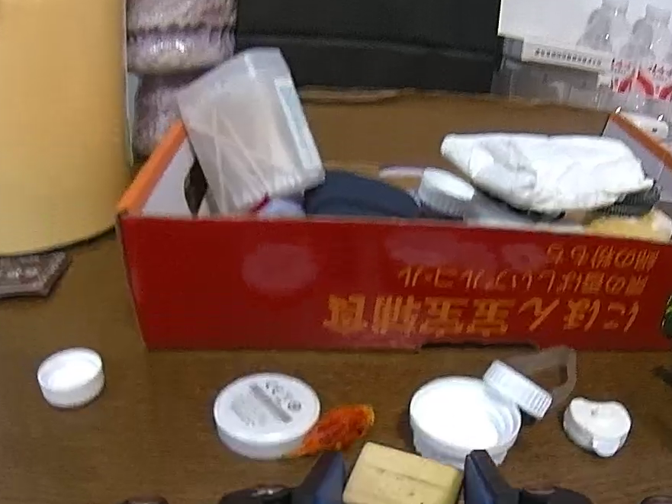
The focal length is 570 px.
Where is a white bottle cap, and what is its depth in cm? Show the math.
Location: (265, 415)
Edges: (214, 416), (318, 416)
Apparent size = 318 - 214 = 104 px
Real size ≈ 3.9 cm
Depth = focal length × real size / apparent size = 570 × 3.9 / 104 = 21.4 cm
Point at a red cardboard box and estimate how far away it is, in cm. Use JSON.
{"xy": [210, 280], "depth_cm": 22.7}
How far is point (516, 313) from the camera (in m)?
0.259
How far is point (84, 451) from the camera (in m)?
0.188
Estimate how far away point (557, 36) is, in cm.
60.6
